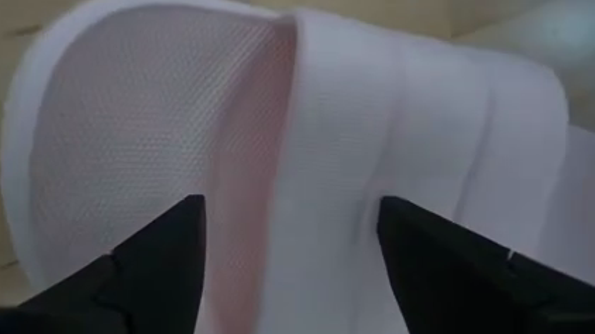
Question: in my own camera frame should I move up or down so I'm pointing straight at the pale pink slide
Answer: up

